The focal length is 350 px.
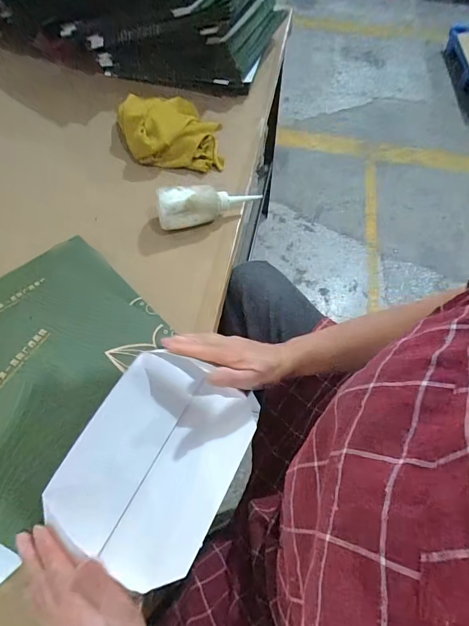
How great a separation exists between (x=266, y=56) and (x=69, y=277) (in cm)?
76.6

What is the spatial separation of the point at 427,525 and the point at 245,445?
0.296m

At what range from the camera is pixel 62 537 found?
309 millimetres

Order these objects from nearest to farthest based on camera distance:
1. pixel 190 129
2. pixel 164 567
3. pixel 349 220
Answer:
pixel 164 567 < pixel 190 129 < pixel 349 220

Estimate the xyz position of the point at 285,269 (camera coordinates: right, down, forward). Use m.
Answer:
(0.213, -0.180, 1.480)

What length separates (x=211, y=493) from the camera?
37.8 cm

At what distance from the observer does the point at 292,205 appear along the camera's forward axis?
1664 mm

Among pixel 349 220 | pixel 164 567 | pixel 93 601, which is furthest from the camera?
pixel 349 220

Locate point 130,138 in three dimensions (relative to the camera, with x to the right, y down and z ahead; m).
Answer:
(-0.189, -0.316, 0.641)

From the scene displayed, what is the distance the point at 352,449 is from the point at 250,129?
787mm

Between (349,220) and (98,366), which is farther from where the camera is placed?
(349,220)

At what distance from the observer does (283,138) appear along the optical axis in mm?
1960

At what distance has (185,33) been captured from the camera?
0.692m

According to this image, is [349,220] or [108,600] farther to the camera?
[349,220]

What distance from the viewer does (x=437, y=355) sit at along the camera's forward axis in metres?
0.170

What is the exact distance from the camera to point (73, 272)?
0.444 metres

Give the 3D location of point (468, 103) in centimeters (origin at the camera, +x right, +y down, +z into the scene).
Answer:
(131.8, -117.8, 199.8)

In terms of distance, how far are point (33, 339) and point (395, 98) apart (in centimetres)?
270.9

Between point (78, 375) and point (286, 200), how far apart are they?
145.7cm

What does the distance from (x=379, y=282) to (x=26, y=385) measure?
4.551 ft

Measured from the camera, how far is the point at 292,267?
4.897 ft

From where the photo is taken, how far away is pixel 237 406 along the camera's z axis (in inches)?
16.74

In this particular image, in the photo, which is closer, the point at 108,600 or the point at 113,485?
the point at 108,600
